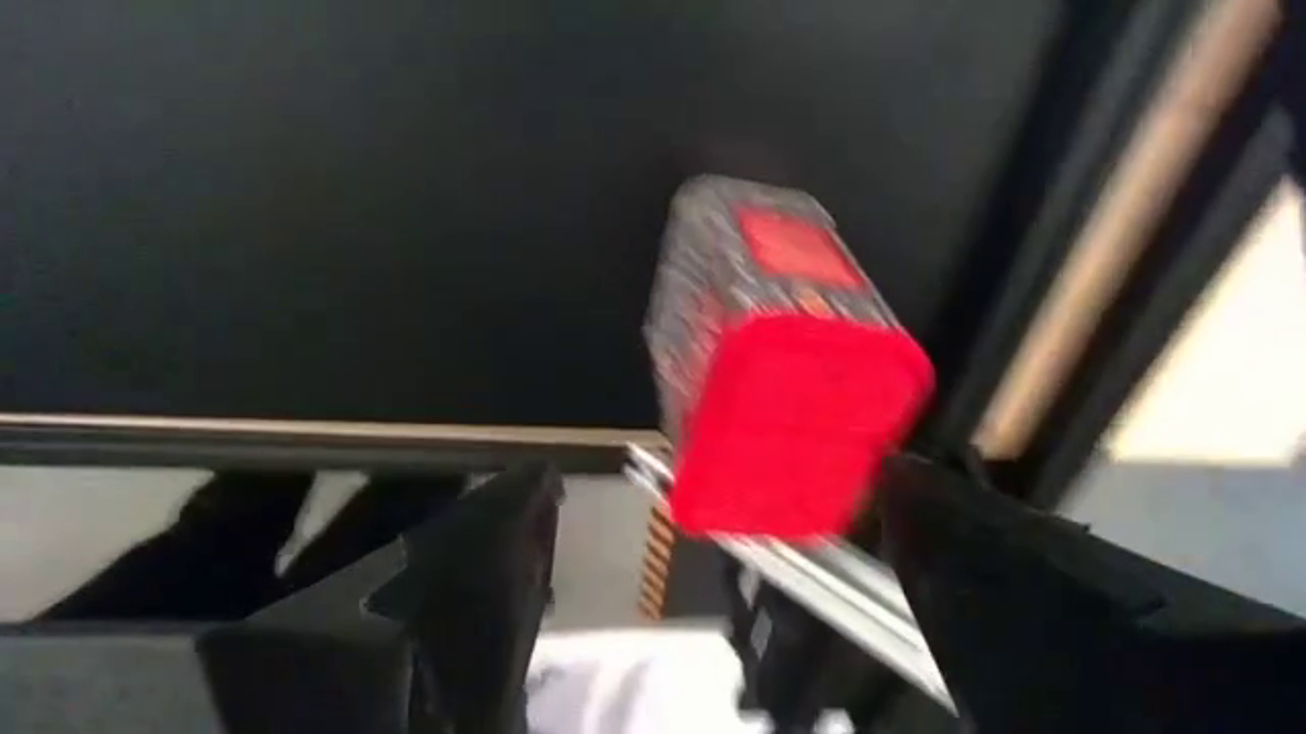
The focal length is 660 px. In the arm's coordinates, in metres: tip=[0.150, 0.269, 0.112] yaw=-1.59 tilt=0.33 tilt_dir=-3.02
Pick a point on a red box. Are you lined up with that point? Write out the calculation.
Red box: pixel (786, 388)
Going straight down, the gripper lands at: (706, 337)
Gap right in the image ≈ 0.015 m
Gap up in the image ≈ -0.006 m
Image right, in the arm's axes = (cos(yaw), sin(yaw)) = (cos(-1.59), sin(-1.59)) = (-0.019, -1.000)
Image up, in the arm's axes = (-sin(yaw), cos(yaw)) = (1.000, -0.019)
Move = gap right × image right + gap up × image up = 0.015 × (-0.019, -1.000) + (-0.006) × (1.000, -0.019) = (-0.006, -0.015) m
New position = tip + move = (0.150, 0.269) + (-0.006, -0.015) = (0.144, 0.254) m
Length of the move = √((-0.006)² + (-0.015)²) = 0.016 m
Lined up (within 0.02 m)? 0.016 < 0.02, so yes
